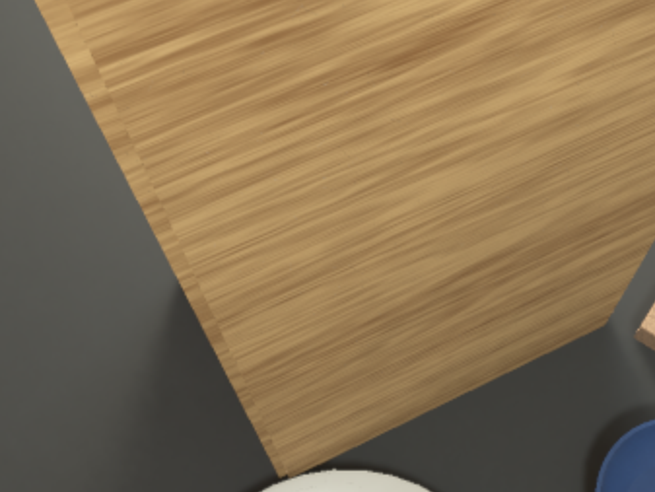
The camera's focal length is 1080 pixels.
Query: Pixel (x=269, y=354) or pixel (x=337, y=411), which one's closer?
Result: pixel (x=269, y=354)
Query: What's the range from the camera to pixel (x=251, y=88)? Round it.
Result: roughly 30 cm
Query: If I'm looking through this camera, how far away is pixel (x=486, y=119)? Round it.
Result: roughly 39 cm
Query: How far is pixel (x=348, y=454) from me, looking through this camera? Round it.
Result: roughly 75 cm
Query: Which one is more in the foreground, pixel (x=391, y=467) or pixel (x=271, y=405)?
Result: pixel (x=271, y=405)
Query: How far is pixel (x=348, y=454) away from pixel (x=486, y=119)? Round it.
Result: roughly 41 cm
